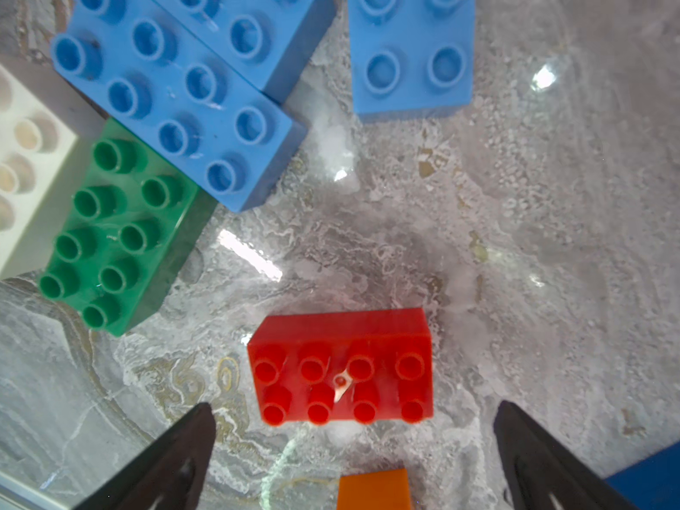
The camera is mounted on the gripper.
Prompt: Working leftmost-first in the camera view, which should be grasped before the other, the blue brick at (125, 52) or the small orange brick at (373, 495)? Return JSON.
Response: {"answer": "the blue brick"}

Prompt: Sweeping a sheet leftward across the whole view, which ends up covered first: the red block at (356, 359) or the blue brick at (125, 52)? Return JSON.
Response: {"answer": "the red block"}

Prompt: If a strip of tape covers one side edge of the picture far enough to hide the small orange brick at (373, 495) but not the small green brick at (140, 215), which edge is it on: right or left? Return JSON.
Response: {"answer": "right"}

Prompt: If a tool sweeps the small green brick at (140, 215) rightward in the camera image, does the small green brick at (140, 215) get closer to the red block at (356, 359)? Return JSON.
Response: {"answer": "yes"}

Prompt: A time-of-flight sensor at the camera times light round trips. Which gives the shorter round trip: the blue brick at (125, 52) or the small orange brick at (373, 495)? Return JSON.
Response: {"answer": "the blue brick"}

